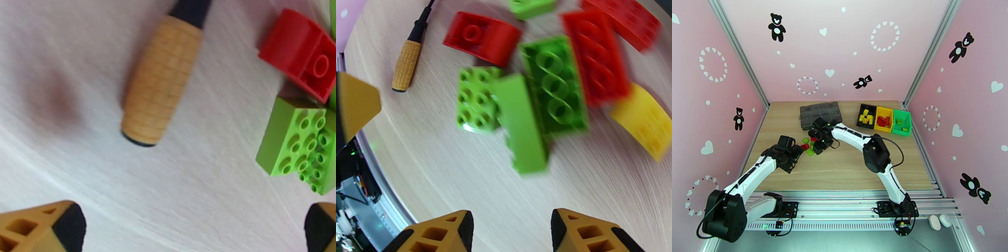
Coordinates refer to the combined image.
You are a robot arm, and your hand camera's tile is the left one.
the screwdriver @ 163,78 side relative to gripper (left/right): Left.
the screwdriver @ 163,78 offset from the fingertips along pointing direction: 3.6 cm.
